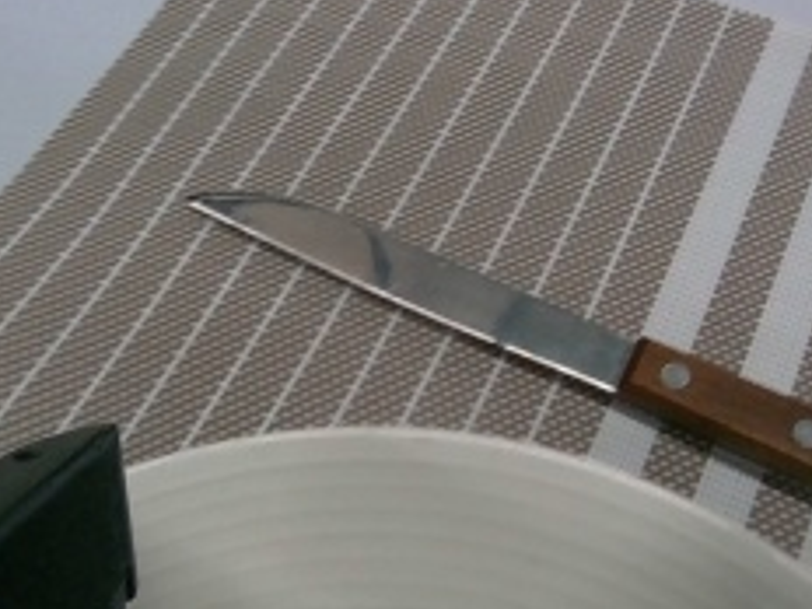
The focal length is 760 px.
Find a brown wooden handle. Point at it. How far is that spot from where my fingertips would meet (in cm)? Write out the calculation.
Where the fingertips would meet: pixel (492, 460), depth ≈ 11.2 cm
Brown wooden handle: pixel (775, 428), depth ≈ 14.8 cm
Ahead = object depth − fingertip depth = 14.8 − 11.2 = 3.6 cm
Right of the fingertips ≈ 5.8 cm
Down from the fingertips ≈ -0.3 cm
Distance = √(ahead² + right² + down²) = √(3.6² + 5.8² + (-0.3)²) = 6.8 cm
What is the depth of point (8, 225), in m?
0.177
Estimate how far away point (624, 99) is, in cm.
19.1
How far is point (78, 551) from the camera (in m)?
0.077
